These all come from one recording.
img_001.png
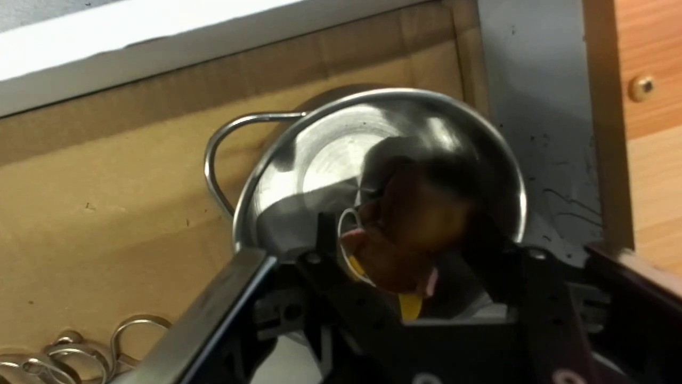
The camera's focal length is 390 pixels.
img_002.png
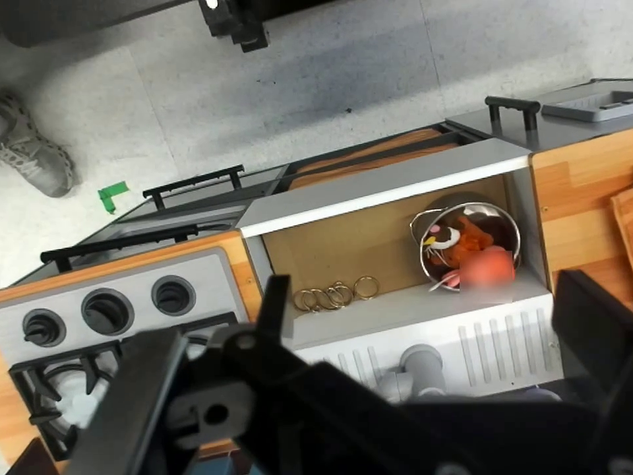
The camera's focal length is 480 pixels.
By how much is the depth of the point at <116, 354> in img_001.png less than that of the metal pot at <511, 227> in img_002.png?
369 millimeters
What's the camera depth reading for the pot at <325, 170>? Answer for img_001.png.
194 millimeters
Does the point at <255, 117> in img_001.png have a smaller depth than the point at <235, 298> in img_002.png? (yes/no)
Yes
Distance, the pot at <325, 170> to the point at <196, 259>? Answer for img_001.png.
83 millimeters
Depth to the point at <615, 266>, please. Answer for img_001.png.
110 millimeters
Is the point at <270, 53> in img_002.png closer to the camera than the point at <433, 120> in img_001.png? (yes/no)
No
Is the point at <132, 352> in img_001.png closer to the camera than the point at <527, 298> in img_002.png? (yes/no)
Yes
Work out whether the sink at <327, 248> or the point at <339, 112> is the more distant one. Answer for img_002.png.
The point at <339, 112>
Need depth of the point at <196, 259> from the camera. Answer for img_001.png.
204 millimeters
